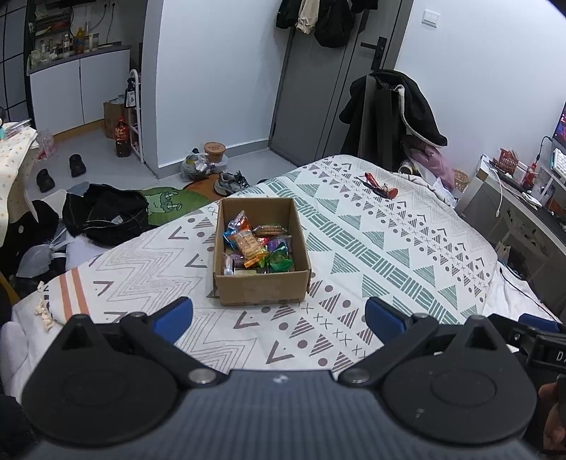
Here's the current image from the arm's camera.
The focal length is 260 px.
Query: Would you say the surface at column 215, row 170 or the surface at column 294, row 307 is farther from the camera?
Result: the surface at column 215, row 170
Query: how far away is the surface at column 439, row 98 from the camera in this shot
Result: 40.1 in
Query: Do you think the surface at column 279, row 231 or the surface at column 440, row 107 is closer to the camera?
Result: the surface at column 279, row 231
